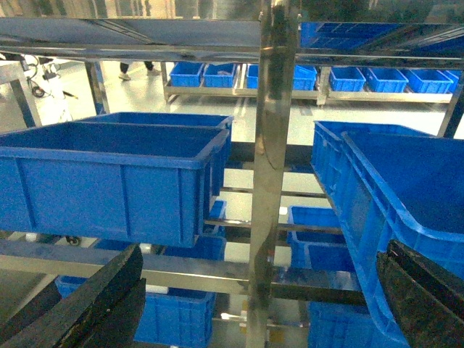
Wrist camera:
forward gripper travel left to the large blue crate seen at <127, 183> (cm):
35.7
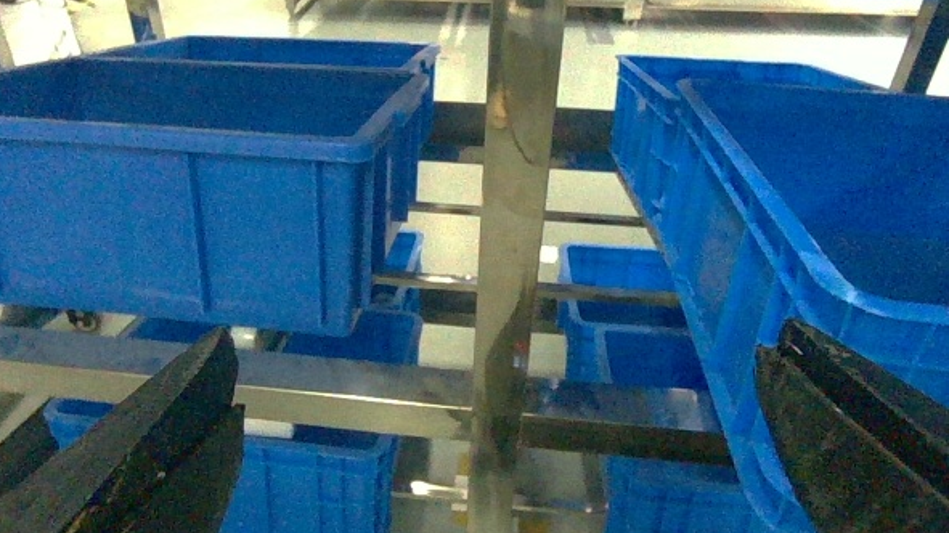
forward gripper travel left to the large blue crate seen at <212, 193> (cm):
35.6
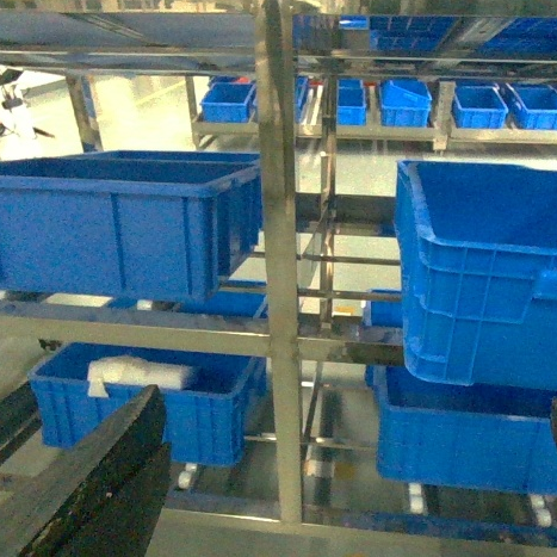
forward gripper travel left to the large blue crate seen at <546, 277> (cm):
30.3
